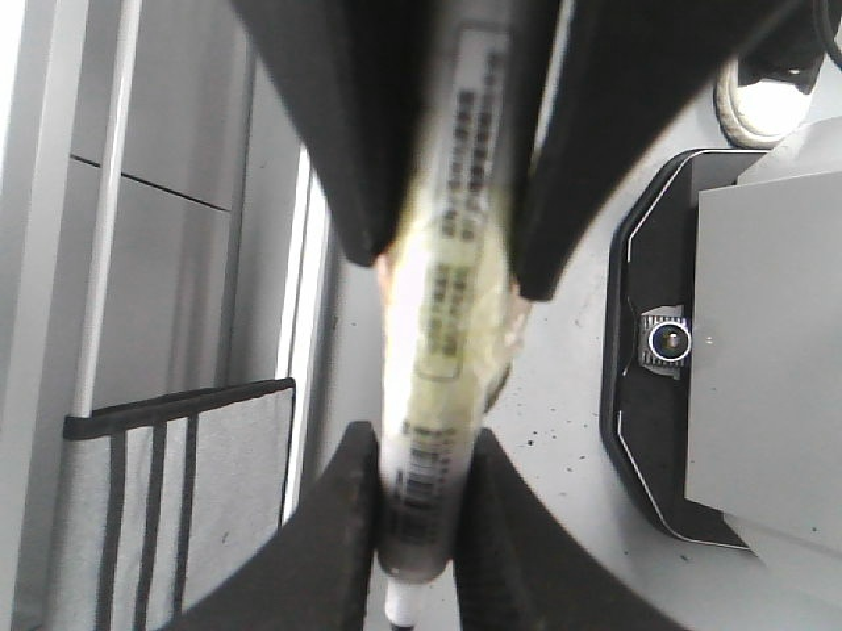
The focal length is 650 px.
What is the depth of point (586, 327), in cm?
96.2
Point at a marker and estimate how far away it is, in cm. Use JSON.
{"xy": [454, 312], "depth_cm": 8.0}
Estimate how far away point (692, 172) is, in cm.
83.6
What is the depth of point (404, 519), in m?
0.098
